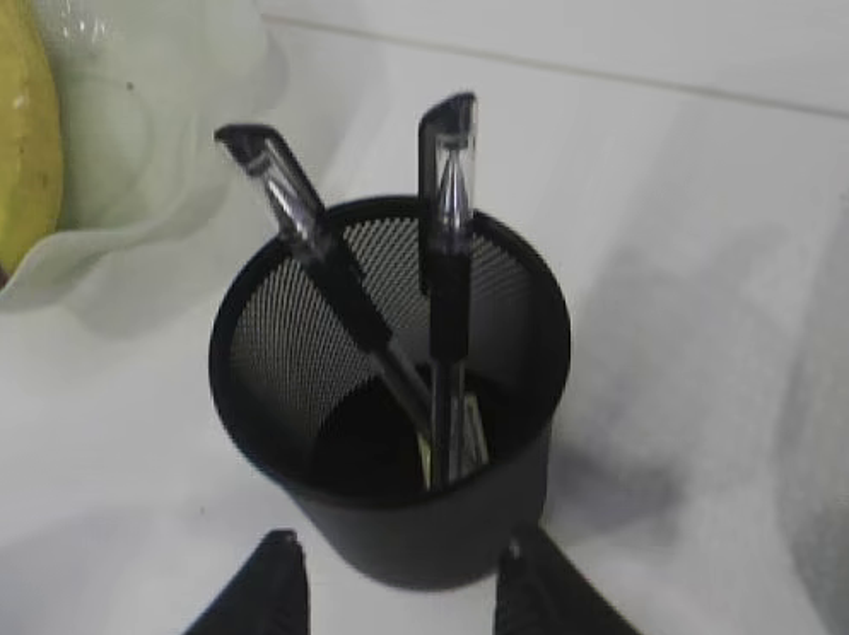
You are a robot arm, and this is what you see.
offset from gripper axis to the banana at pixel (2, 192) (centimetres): left: 14 and up: 1
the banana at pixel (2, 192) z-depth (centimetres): 30
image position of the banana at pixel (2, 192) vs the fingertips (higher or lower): higher
